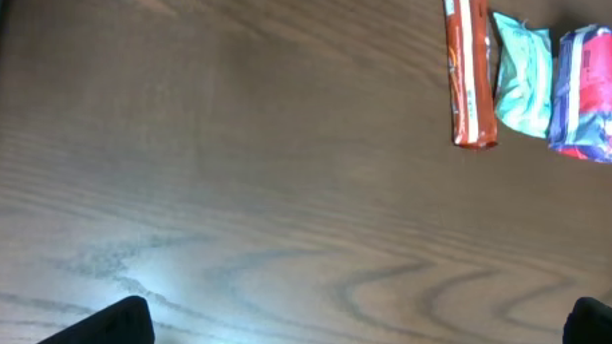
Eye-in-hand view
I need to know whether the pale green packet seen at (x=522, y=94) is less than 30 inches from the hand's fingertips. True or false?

True

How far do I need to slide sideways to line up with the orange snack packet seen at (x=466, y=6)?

Right by 11.4 centimetres

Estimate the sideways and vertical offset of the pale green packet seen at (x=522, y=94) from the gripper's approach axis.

Right by 17.4 centimetres and down by 5.7 centimetres

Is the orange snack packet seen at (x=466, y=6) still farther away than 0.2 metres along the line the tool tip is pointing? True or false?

True

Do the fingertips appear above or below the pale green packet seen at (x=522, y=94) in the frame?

Below

